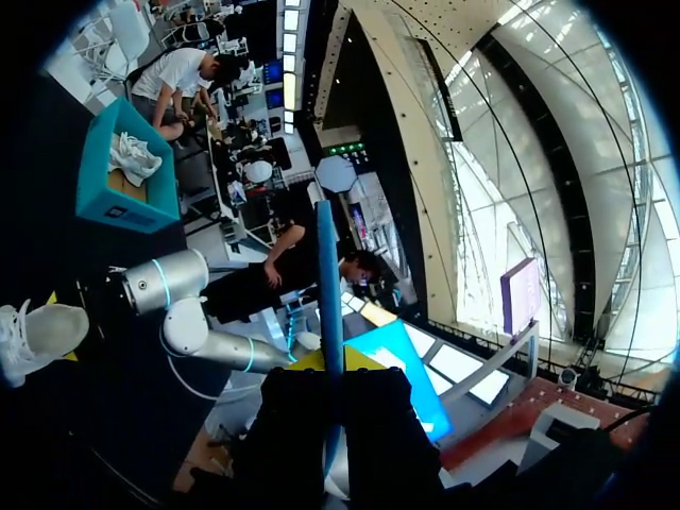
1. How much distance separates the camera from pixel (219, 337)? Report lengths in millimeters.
447 mm
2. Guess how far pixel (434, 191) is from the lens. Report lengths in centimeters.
520.6 cm
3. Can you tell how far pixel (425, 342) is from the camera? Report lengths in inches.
152.5 in
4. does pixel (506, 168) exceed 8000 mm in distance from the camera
No
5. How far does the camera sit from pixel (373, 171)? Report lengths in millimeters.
6355 mm
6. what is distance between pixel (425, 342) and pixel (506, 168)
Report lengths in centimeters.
401.6 cm
